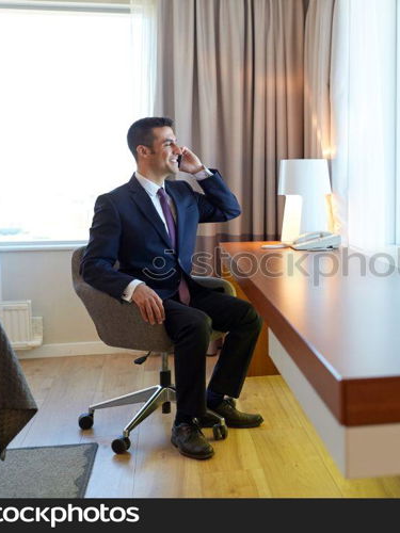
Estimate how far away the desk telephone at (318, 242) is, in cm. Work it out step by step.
Edge pixels: (292, 242), (340, 242)
Real size across the line of sight: about 23.3 cm
Size in pixels = 340 - 292 = 48 px
Focal length: about 710 px
Distance from the camera = focal length * real size / size in pixels = 710 * 23.3 / 48 = 344.6 cm
